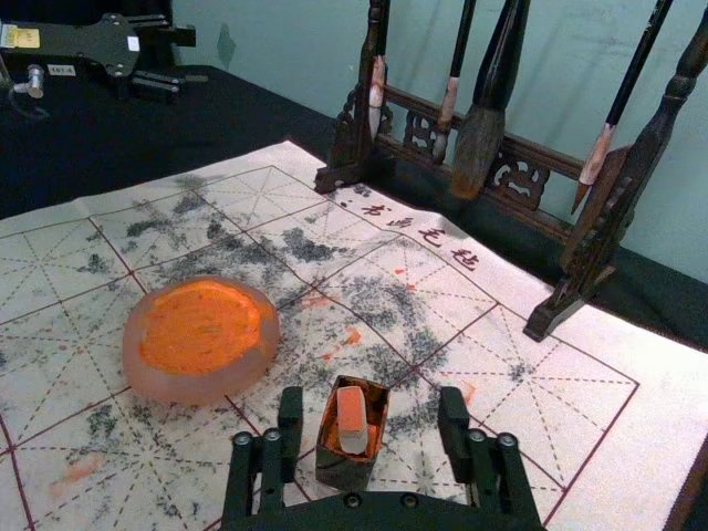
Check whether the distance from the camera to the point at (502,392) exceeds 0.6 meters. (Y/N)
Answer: N
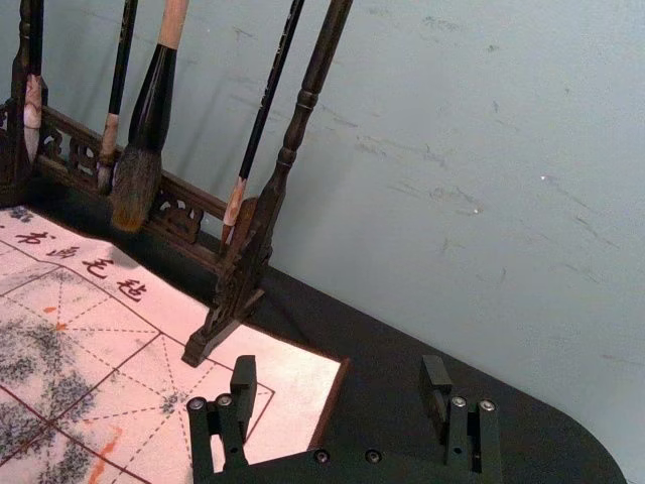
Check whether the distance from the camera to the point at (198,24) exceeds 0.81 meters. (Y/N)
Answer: N
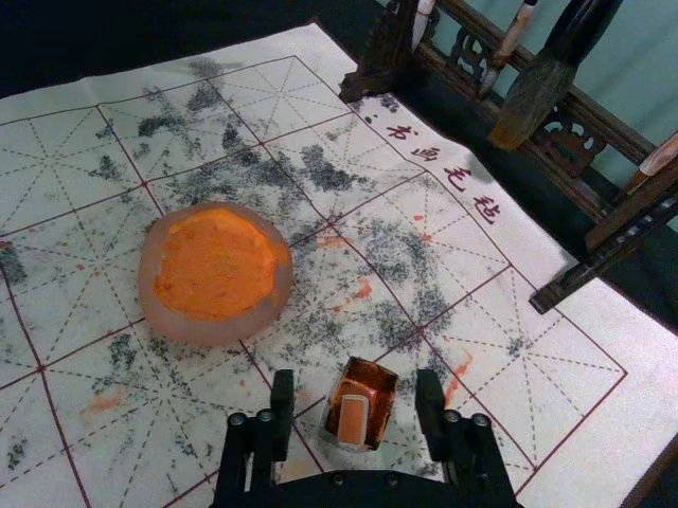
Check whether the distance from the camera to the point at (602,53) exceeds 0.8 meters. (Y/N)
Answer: N
